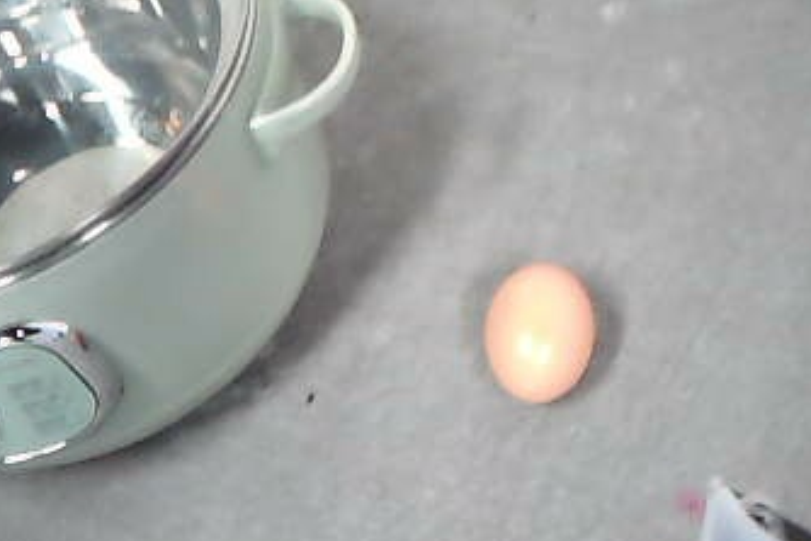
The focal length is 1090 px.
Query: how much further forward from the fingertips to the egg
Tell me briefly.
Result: Around 267 mm to go.
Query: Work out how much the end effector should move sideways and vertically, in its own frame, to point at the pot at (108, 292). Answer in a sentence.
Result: You'd move 84 mm left and 59 mm down.
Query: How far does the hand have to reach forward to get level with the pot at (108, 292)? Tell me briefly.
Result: 233 mm ahead.
